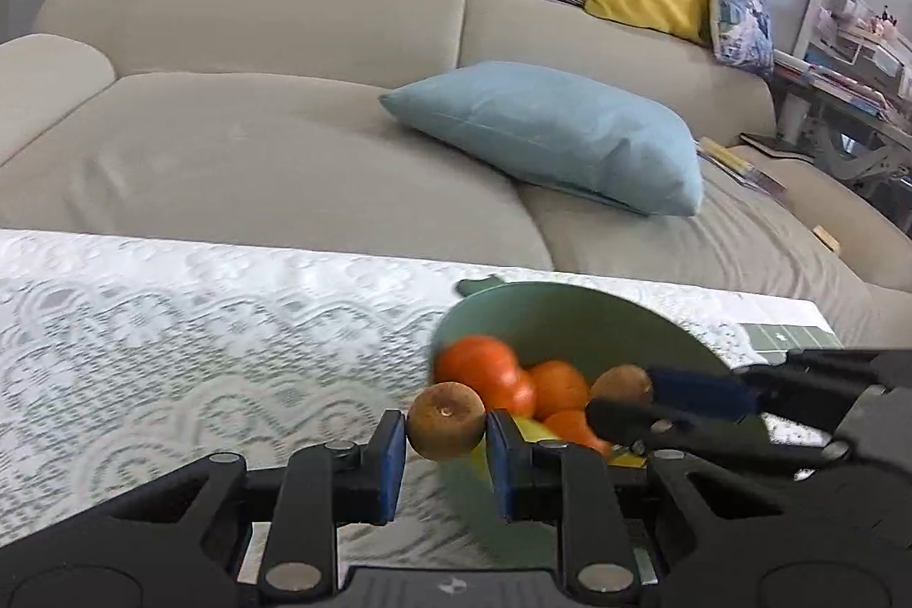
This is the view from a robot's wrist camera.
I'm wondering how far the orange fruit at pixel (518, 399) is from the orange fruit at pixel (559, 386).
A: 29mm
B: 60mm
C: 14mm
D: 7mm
B
